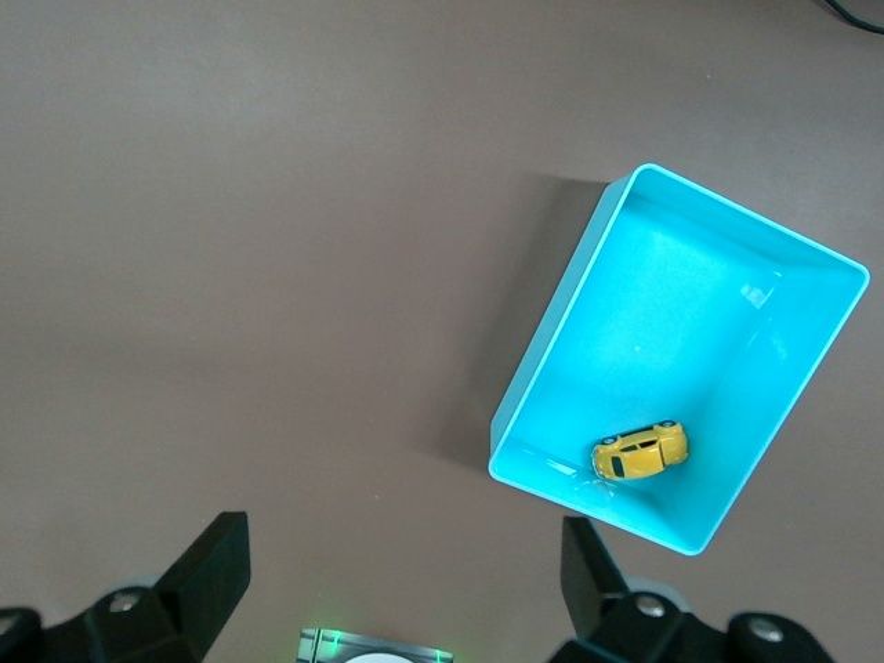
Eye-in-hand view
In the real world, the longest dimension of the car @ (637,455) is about 106 millimetres.
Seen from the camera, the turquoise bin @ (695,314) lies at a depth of 587 millimetres.
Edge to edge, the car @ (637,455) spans 51 millimetres.
